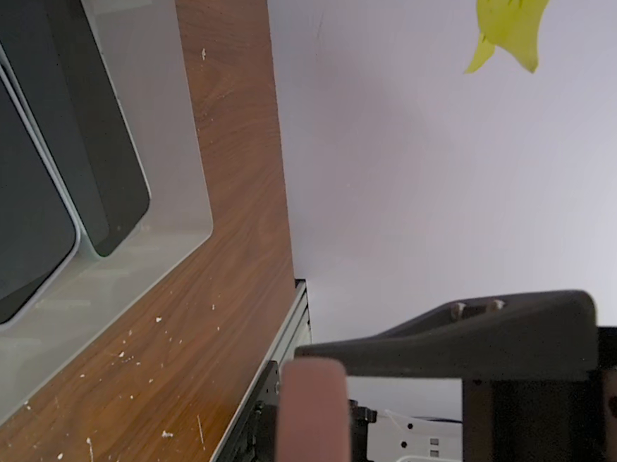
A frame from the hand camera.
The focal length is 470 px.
### Distance, point x=26, y=60 to point x=68, y=14?
[A] 0.118 meters
[B] 0.058 meters
[C] 0.082 meters
[D] 0.041 meters
D

### How far from the camera would you say point x=239, y=423 is?
[A] 0.123 meters
[B] 0.504 meters
[C] 0.315 meters
[D] 0.197 meters
B

### Which is nearer to us in this shot, point x=449, y=217 or point x=70, y=196?
[A] point x=70, y=196
[B] point x=449, y=217
A

### What's the camera's distance to point x=26, y=60?
[A] 0.231 meters
[B] 0.164 meters
A

